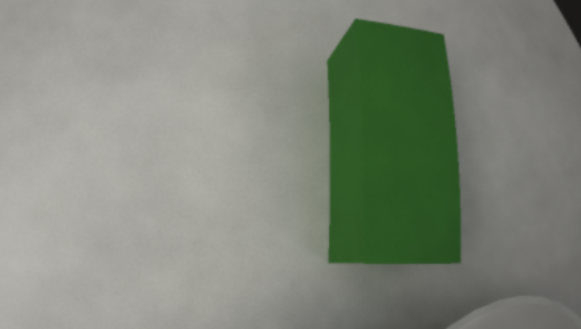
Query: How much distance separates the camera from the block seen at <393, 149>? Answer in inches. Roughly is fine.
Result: about 6 inches
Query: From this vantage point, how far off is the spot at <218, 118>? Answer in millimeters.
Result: about 176 millimeters
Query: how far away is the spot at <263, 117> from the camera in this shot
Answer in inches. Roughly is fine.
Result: about 7 inches
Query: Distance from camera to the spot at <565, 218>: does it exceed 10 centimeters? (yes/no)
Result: yes
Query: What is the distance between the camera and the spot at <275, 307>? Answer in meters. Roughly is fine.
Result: about 0.17 meters
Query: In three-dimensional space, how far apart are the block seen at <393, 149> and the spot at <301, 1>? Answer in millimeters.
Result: about 89 millimeters
